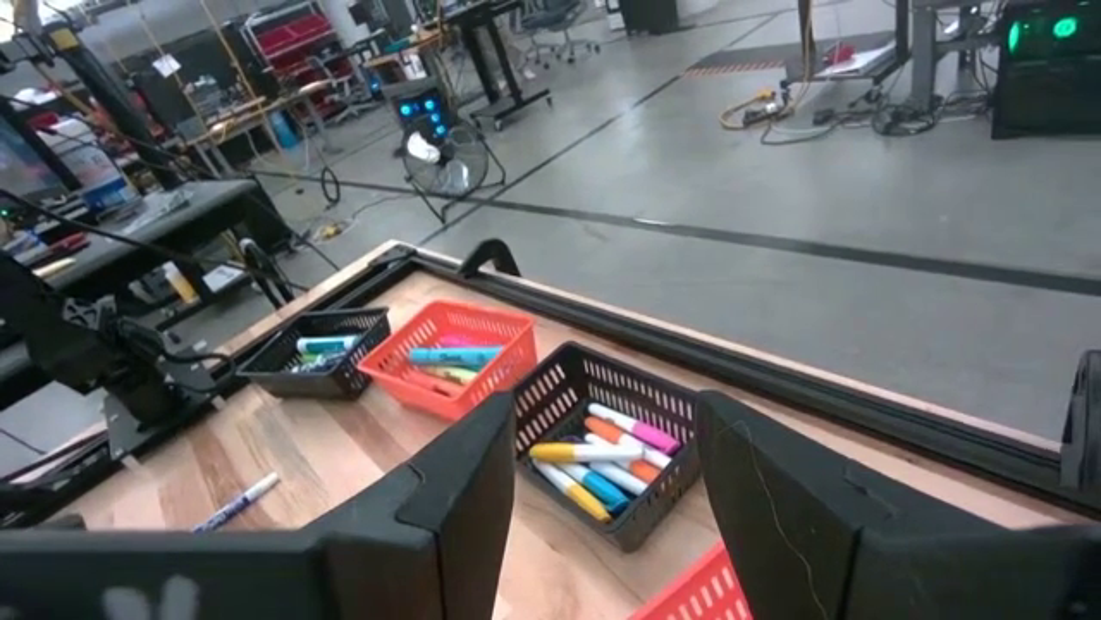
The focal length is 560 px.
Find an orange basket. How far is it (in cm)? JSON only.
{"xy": [491, 328], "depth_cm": 54.8}
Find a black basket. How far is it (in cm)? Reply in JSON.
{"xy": [578, 378], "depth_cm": 46.0}
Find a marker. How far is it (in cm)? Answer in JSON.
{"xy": [640, 429], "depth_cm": 41.0}
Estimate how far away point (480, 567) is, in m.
0.076
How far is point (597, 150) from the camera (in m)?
3.592
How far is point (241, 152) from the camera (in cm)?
524.7
